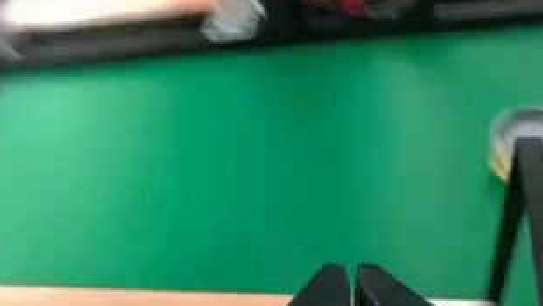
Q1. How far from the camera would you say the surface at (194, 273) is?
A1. About 0.434 m from the camera.

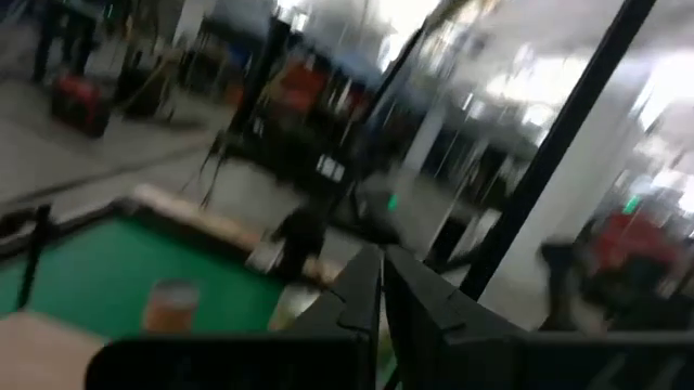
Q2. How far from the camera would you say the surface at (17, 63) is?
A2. About 3.639 m from the camera.

